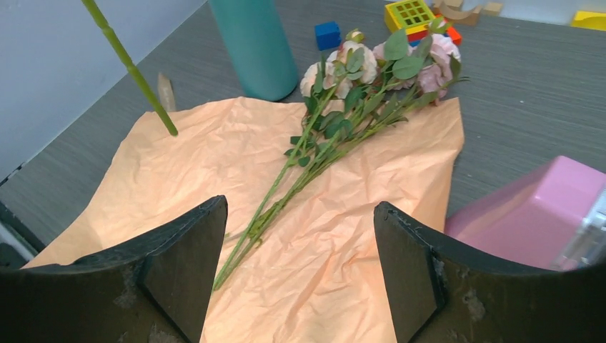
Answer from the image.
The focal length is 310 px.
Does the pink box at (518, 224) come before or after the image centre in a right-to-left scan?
before

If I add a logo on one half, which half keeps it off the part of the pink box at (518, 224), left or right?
left

